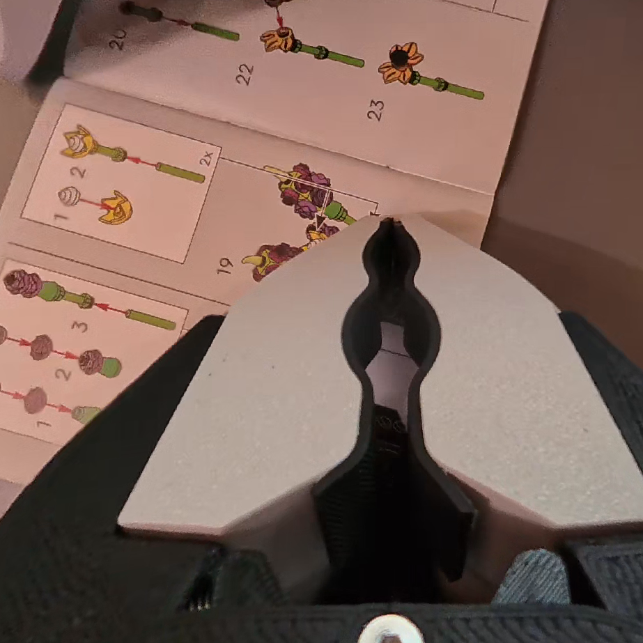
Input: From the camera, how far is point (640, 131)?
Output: Looks like 0.136 m.
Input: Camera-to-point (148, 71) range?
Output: The camera is 0.154 m from point (148, 71).
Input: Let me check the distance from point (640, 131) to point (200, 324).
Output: About 0.124 m apart.
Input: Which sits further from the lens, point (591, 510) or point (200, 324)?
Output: Point (200, 324) lies farther out.
